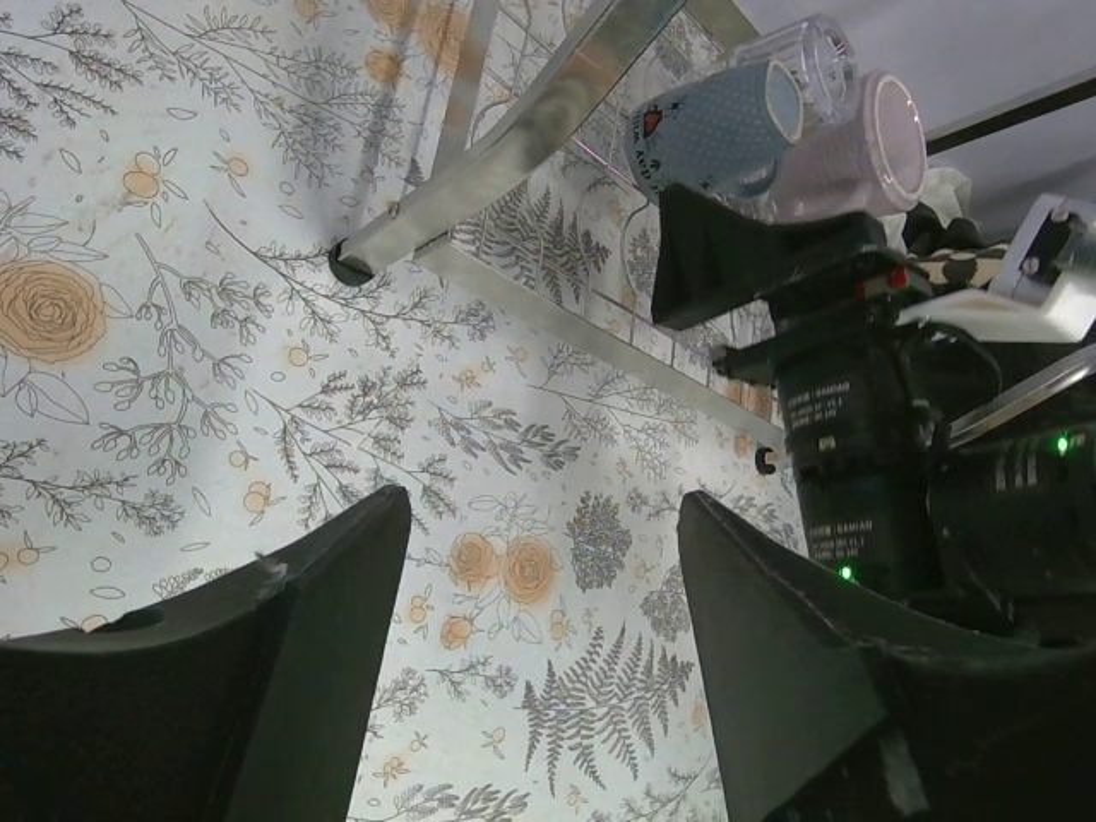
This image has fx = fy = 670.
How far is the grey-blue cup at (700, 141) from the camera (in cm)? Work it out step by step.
True size ≈ 10.0 cm
Edge pixels: (628, 160), (801, 117)
Size in the image = √((801 − 628)² + (160 − 117)²) = 178 px
Depth = focal length × true size ÷ size in the image = 670 × 10.0 ÷ 178 = 37.6 cm
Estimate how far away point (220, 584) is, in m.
0.091
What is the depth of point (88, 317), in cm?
25.7
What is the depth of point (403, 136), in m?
0.360
